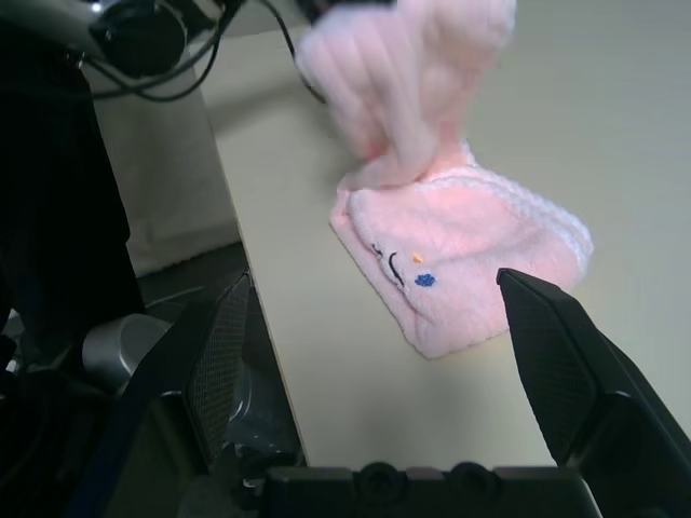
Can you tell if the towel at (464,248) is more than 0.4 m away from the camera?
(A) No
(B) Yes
(A) No
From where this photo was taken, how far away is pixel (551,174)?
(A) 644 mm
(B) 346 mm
(B) 346 mm
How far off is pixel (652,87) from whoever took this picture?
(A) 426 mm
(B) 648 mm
(A) 426 mm
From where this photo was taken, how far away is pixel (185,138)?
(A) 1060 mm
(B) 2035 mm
(A) 1060 mm
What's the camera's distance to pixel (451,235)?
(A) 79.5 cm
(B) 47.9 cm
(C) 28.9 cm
(C) 28.9 cm
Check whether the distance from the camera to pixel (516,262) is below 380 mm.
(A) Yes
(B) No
(A) Yes
